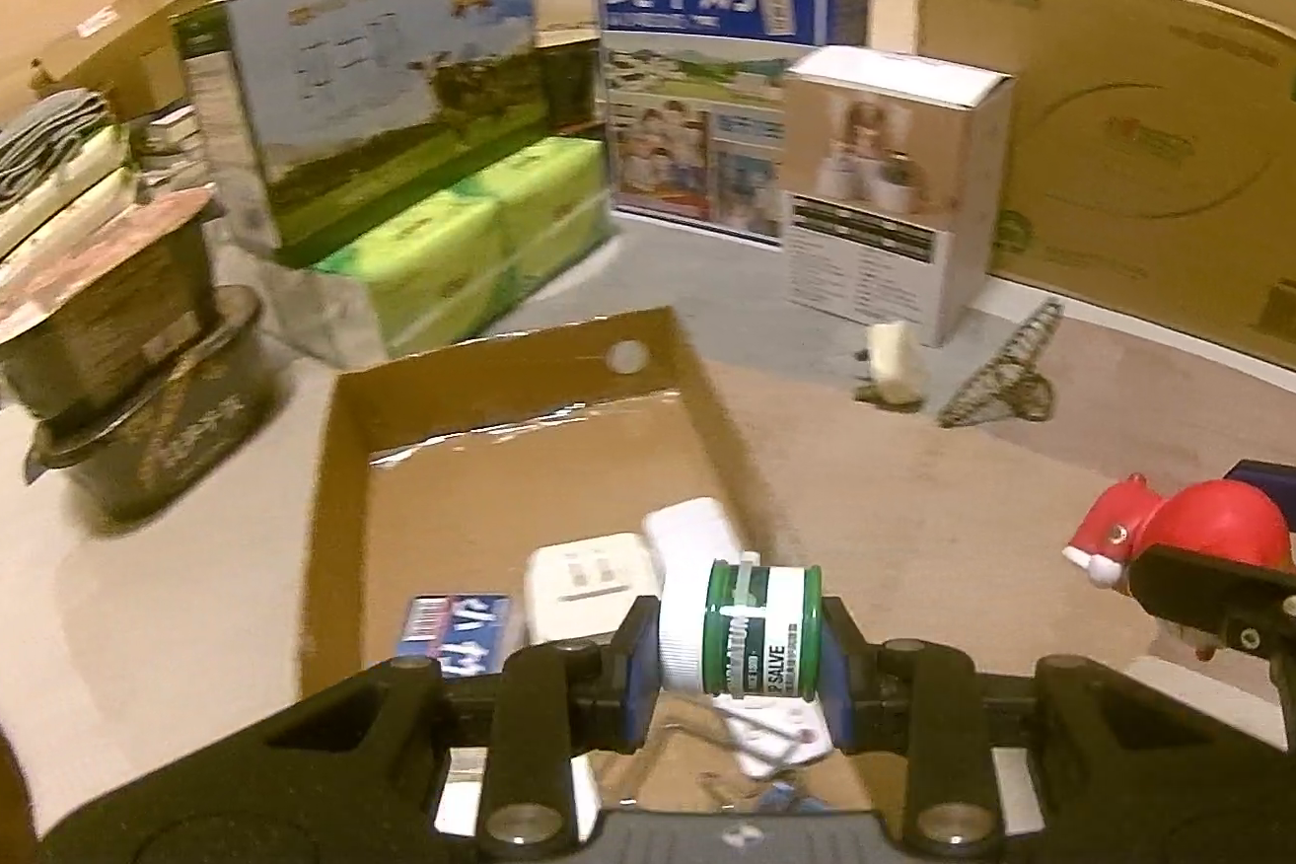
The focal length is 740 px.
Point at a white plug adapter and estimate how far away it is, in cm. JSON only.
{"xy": [589, 584], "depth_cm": 32.4}
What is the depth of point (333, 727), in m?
0.077
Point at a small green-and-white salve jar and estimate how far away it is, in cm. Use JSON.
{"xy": [750, 627], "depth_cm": 13.3}
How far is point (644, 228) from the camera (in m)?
0.663
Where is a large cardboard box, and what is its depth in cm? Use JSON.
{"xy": [1174, 104], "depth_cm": 43.5}
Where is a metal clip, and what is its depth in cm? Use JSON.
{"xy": [1003, 387], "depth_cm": 44.3}
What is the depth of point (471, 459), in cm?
42.9
